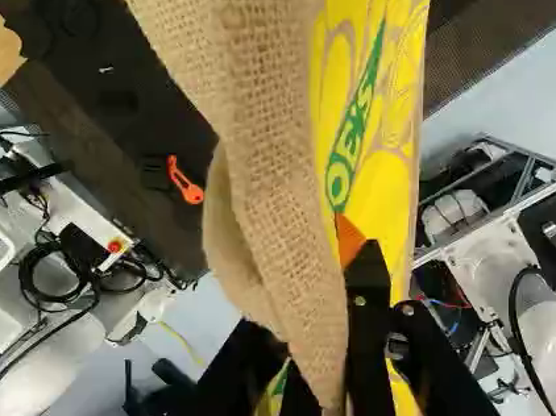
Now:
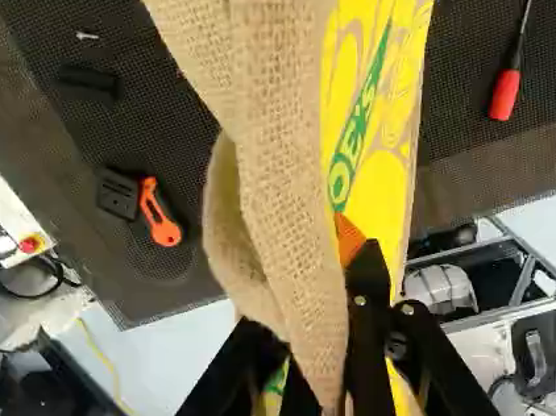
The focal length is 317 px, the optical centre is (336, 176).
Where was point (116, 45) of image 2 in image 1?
[127, 68]
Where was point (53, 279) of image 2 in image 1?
[140, 278]
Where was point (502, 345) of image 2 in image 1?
[514, 238]
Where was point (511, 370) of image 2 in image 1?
[533, 262]
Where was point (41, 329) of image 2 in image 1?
[139, 315]
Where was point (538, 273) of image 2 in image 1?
[539, 169]
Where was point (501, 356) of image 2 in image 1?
[516, 248]
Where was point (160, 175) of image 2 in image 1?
[178, 152]
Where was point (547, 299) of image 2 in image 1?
[545, 185]
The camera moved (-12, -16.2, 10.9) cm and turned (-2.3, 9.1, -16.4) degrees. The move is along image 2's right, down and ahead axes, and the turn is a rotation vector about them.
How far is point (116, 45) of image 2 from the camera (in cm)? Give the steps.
In image 1: (127, 68)
Lens distortion: small
Corrected for the turn = (127, 68) rotated by (2.3, -9.1, 16.4) degrees = (90, -31)
Parallax in y = -31 − 45 = -76 px
Pixels from centre = -31 − 176 = -207 px
Depth = (focal length × move down − pixels from centre × move ahead) / parallax = (317 × (-16.2) − (-207) × 10.9) / (-76) = (-5135.4 − (-2256.3)) / (-76) = -2879.1 / (-76) = 37.9 cm
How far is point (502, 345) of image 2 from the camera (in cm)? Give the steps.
In image 1: (514, 238)
Lens distortion: small
Corrected for the turn = (514, 238) rotated by (2.3, -9.1, 16.4) degrees = (432, 259)
Parallax in y = 259 − 345 = -86 px
Pixels from centre = 259 − 176 = 83 px
Depth = (focal length × move down − pixels from centre × move ahead) / parallax = (317 × (-16.2) − 83 × 10.9) / (-86) = (-5135.4 − 904.7) / (-86) = -6040.1 / (-86) = 70.2 cm
